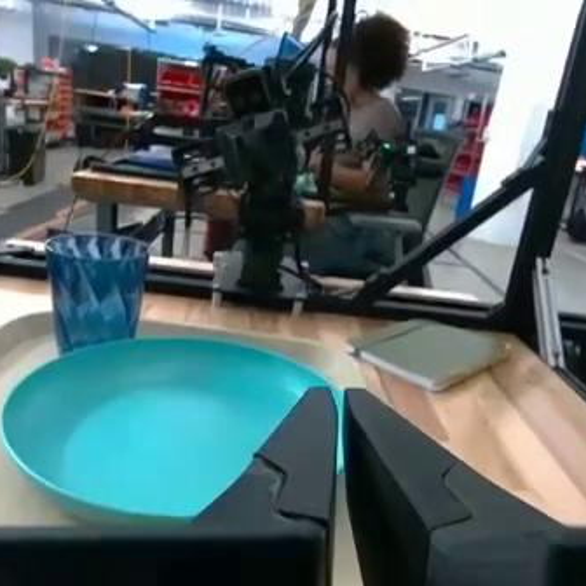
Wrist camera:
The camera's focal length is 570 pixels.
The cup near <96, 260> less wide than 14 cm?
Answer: Yes.
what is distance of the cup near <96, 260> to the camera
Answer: 46.9 cm.
